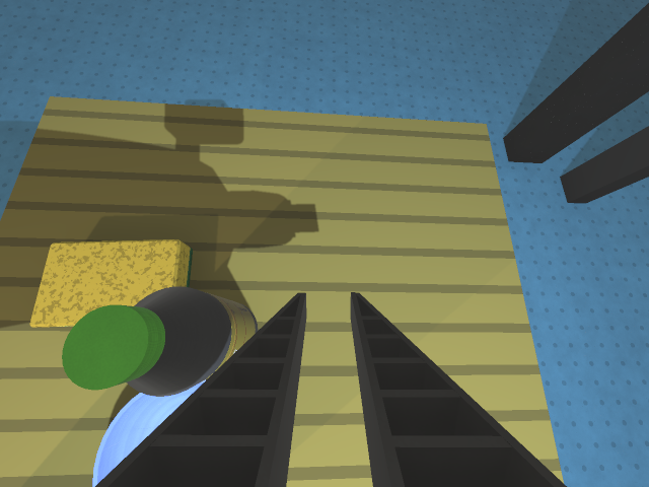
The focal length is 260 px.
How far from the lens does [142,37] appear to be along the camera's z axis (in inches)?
45.61

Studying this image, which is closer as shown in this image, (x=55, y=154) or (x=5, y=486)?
(x=5, y=486)

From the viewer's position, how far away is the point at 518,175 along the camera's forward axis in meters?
1.094

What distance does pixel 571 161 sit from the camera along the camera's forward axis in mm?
1135

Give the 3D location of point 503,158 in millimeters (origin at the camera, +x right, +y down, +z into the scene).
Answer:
(763, -361, 1112)

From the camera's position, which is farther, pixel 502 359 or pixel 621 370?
pixel 621 370

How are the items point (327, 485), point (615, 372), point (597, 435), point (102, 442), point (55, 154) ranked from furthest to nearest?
point (615, 372), point (597, 435), point (55, 154), point (327, 485), point (102, 442)

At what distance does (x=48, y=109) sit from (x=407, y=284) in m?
0.470

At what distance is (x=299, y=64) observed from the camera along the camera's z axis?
118.1 cm

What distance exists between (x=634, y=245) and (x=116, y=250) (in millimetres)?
1630

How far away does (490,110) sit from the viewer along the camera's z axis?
3.895 feet

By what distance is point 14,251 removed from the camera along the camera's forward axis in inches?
10.35

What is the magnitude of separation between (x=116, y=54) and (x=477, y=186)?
1534 mm

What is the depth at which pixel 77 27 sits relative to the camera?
1.146 meters

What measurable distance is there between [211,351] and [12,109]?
5.061ft

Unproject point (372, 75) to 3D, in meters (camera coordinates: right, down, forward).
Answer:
(0.221, -0.768, 1.195)

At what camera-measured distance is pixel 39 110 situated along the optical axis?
3.321ft
